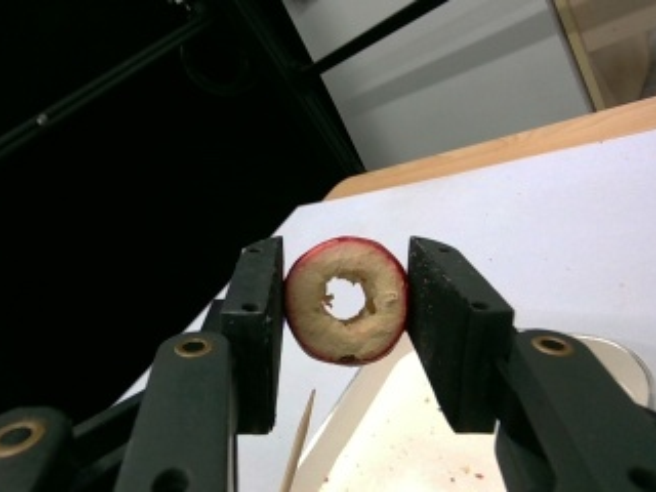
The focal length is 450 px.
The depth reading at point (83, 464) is 59 mm.
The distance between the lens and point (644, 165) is 312 mm.
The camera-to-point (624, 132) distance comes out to 380 mm.
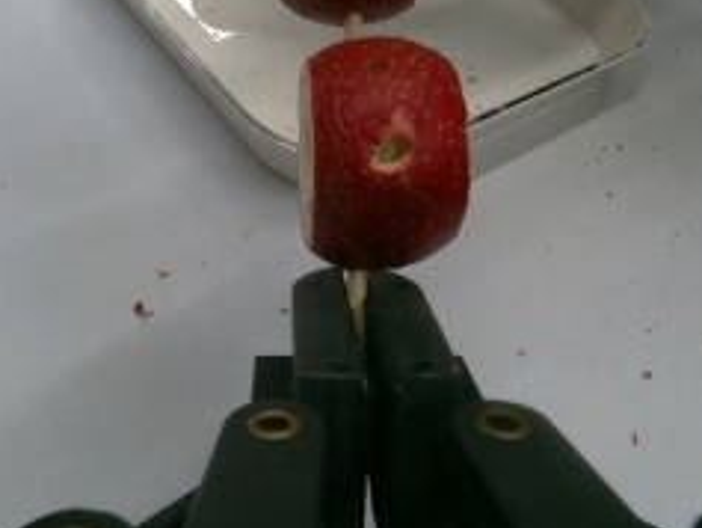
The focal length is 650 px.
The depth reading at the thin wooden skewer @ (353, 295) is 93 mm.
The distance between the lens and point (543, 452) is 66 mm.
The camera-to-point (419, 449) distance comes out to 75 mm.
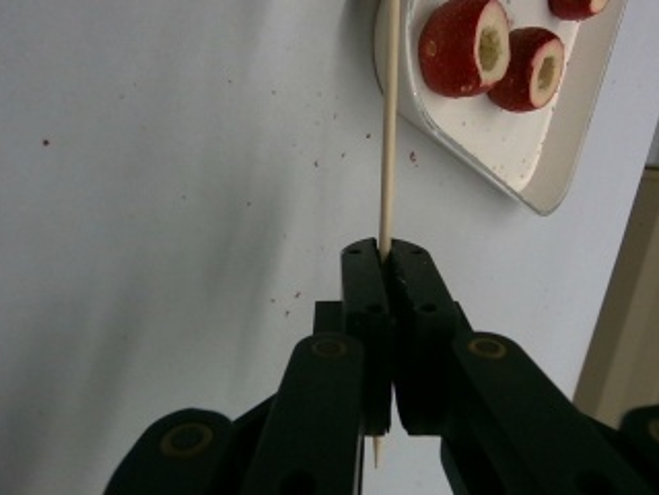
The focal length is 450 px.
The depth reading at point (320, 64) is 125 mm.
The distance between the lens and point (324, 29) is 123 mm.
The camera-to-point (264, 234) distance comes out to 124 mm.
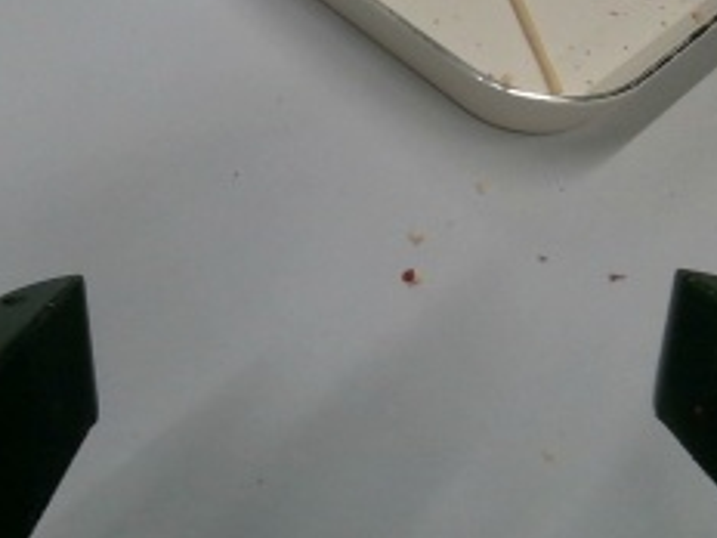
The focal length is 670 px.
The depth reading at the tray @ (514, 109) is 164 mm.
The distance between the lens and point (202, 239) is 150 mm.
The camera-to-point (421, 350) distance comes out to 142 mm.
